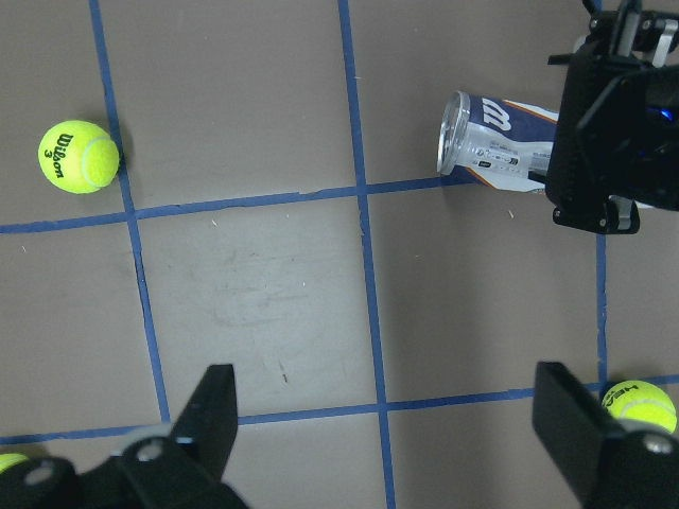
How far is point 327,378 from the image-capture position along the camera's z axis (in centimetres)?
53.5

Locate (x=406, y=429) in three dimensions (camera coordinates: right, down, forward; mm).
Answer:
(64, 194, 544)

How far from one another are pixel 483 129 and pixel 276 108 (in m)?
0.200

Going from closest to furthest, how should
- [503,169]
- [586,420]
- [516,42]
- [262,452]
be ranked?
[586,420]
[503,169]
[516,42]
[262,452]

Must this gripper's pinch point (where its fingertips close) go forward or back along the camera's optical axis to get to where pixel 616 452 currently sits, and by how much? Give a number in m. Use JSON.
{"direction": "back", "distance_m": 0.057}

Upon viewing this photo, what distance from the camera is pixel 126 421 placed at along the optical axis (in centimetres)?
54.6

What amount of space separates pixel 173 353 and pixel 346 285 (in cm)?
20.0

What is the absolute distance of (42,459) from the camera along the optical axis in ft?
0.312

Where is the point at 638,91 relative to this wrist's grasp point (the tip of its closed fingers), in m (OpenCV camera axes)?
(0.135, -0.120, 0.090)

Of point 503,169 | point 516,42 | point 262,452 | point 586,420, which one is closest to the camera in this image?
point 586,420

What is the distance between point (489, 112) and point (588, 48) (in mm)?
123

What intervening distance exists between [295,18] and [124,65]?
6.80 inches

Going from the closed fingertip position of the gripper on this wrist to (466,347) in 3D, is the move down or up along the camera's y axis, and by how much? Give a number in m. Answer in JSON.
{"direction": "down", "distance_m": 0.062}

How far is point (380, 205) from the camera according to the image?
0.503m

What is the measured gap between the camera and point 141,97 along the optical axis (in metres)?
0.488

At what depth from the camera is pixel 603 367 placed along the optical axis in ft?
1.737

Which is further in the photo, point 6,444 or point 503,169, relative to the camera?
point 6,444

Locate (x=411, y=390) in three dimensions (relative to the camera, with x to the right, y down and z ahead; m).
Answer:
(0.068, 0.149, 0.536)

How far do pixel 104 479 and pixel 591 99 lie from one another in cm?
30.3

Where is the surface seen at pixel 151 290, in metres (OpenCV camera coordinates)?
(-0.207, 0.039, 0.520)

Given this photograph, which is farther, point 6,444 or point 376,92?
point 6,444

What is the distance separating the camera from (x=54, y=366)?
0.536 meters

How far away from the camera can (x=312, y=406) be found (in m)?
0.541

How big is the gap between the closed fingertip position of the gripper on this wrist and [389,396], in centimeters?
39.7

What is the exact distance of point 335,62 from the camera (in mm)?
481

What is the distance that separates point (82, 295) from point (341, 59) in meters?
0.361

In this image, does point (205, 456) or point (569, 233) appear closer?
point (205, 456)
